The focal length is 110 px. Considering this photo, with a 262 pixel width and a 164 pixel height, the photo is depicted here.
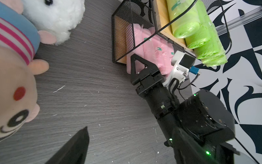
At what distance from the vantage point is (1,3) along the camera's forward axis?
124mm

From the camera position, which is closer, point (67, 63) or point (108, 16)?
point (67, 63)

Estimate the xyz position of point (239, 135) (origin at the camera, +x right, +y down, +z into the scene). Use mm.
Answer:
(524, 242, 560)

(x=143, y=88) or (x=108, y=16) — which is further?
(x=108, y=16)

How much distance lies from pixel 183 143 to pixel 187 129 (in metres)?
0.120

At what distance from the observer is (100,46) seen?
0.299 meters

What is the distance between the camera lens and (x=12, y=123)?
12.6 centimetres

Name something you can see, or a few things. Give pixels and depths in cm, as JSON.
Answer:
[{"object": "shelf", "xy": [121, 35], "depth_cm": 34.3}]

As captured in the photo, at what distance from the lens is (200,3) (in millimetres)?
291

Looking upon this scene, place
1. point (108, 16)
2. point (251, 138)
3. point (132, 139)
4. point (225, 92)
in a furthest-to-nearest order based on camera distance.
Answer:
point (225, 92) > point (251, 138) > point (108, 16) > point (132, 139)

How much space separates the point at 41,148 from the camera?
18.5 centimetres

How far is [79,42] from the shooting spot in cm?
25.8

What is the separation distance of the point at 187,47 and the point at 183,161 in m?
0.265

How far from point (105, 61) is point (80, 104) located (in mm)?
124

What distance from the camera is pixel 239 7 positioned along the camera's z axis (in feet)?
1.715

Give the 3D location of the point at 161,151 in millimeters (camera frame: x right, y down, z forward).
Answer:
(99, 213, 382)

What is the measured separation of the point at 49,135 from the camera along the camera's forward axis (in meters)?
0.194

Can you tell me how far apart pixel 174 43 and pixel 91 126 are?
257mm
